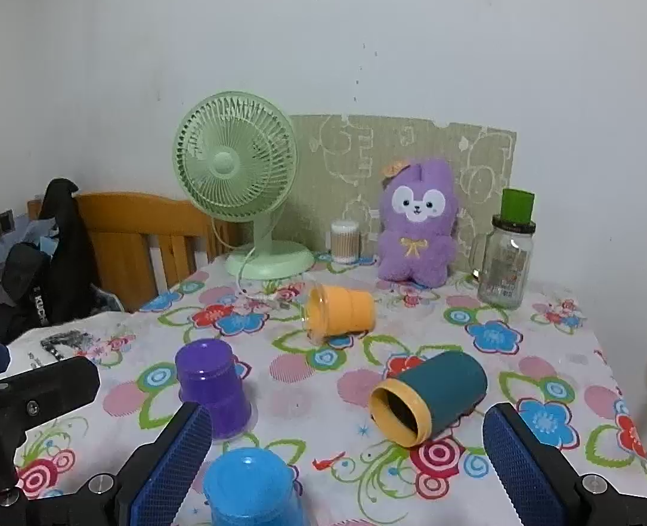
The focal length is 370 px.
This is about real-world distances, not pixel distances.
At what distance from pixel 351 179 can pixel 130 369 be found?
1.717ft

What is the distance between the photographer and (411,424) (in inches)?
12.63

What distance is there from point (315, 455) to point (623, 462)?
1.028 feet

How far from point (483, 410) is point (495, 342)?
0.144 m

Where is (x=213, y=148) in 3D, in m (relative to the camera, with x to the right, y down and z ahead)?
(-0.172, -0.182, 0.541)

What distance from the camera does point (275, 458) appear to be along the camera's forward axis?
0.196 metres

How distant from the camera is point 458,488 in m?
0.247

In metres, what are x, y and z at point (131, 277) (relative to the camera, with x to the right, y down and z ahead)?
(-0.571, 0.028, 0.986)

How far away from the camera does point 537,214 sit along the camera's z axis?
60.9cm

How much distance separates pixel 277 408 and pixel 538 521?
0.317 meters

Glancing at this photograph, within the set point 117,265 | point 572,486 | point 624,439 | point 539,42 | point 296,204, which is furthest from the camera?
point 117,265

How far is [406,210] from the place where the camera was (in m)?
0.614

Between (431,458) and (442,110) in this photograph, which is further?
(442,110)

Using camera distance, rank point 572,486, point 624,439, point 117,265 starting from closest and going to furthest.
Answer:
point 572,486 → point 624,439 → point 117,265

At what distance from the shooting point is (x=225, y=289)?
61.7 centimetres

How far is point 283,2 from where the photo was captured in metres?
0.623

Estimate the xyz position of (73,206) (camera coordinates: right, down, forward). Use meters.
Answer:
(-0.740, -0.191, 0.900)

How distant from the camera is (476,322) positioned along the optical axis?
505mm

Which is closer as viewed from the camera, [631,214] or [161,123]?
[631,214]

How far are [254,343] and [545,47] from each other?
0.706 m

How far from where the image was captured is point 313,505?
0.790ft

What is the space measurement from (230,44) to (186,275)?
22.48 inches
